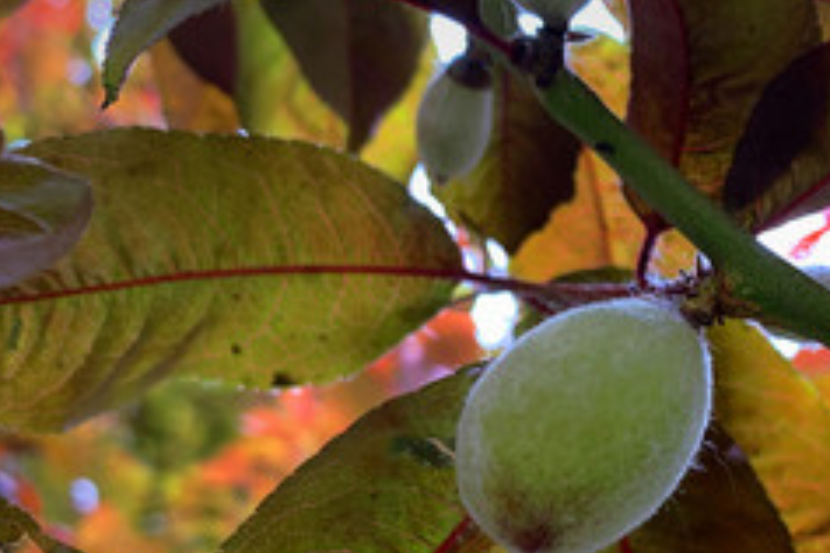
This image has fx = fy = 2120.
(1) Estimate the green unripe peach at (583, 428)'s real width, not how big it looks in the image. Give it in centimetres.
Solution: roughly 3 centimetres
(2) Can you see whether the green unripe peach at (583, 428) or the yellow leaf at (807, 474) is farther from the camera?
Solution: Farther: the yellow leaf
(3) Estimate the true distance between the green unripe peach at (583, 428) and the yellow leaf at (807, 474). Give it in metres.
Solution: Around 0.09 metres, point to point.
